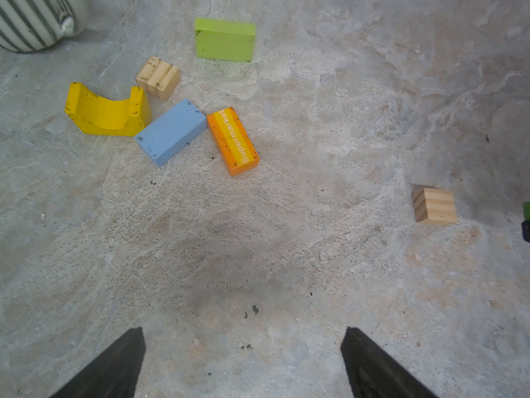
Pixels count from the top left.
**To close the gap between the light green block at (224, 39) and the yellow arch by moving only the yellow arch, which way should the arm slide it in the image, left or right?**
right

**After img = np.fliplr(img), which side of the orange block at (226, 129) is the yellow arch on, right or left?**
right

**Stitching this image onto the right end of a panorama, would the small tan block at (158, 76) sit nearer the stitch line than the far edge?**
yes

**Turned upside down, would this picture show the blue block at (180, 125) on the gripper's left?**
no

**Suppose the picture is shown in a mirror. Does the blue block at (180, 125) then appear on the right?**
yes

